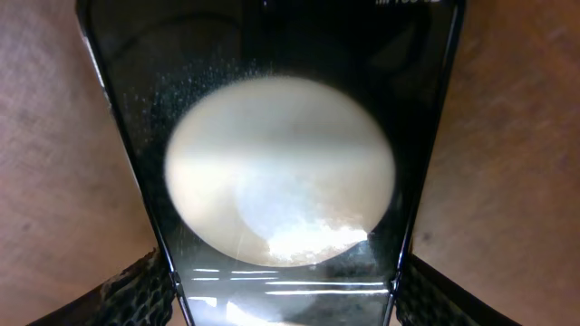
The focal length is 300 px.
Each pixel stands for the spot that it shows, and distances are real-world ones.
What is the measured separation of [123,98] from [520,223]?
11.6 cm

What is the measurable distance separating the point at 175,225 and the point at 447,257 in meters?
0.087

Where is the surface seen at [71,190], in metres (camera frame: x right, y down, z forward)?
(-0.066, 0.008, 0.088)

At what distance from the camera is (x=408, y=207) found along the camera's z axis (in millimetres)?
79

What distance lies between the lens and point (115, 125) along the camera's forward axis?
3.04 inches

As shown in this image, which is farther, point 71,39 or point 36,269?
point 36,269

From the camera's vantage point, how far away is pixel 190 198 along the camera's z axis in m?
0.078

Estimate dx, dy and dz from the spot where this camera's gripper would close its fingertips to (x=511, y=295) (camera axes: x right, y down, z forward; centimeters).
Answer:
(8.2, 1.5, 1.1)

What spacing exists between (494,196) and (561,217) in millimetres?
24

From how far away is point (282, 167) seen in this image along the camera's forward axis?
0.073 meters

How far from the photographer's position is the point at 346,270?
90 mm

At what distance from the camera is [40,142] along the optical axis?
8.0 cm

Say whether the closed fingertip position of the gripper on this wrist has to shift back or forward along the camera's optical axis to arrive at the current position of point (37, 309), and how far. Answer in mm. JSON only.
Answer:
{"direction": "forward", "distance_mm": 21}

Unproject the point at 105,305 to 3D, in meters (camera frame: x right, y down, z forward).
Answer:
(-0.039, 0.030, 0.061)

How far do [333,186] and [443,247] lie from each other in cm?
4.9

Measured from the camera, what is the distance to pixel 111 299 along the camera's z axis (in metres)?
0.063

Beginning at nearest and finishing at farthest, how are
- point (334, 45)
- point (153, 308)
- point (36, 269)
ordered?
point (334, 45) → point (153, 308) → point (36, 269)

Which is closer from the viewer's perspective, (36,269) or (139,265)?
(139,265)

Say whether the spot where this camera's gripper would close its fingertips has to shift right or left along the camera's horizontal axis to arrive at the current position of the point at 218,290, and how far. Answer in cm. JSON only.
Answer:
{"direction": "left", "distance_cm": 2.2}

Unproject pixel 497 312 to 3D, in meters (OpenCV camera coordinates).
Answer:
(0.043, 0.031, 0.060)

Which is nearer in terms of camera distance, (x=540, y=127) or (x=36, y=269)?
(x=540, y=127)

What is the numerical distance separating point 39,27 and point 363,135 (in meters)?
0.078

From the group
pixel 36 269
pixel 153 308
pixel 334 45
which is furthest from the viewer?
pixel 36 269

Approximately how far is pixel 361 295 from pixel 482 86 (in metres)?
0.070

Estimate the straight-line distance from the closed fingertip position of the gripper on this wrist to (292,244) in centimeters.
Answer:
1.5

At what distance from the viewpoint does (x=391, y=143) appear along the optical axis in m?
0.070

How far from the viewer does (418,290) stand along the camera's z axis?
0.083 metres
